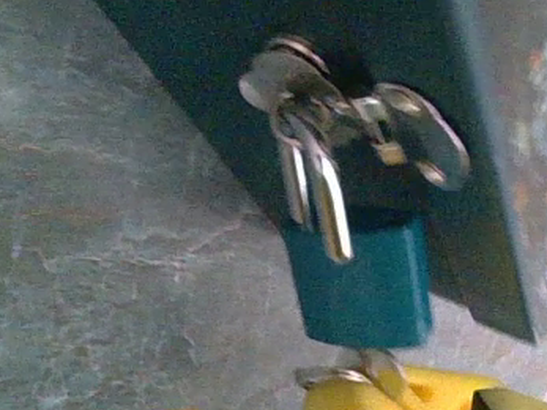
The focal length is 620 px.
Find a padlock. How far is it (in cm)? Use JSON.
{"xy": [361, 276], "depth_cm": 10.9}
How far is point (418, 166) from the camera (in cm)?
9.8
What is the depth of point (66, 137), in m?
0.113
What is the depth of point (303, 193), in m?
0.104
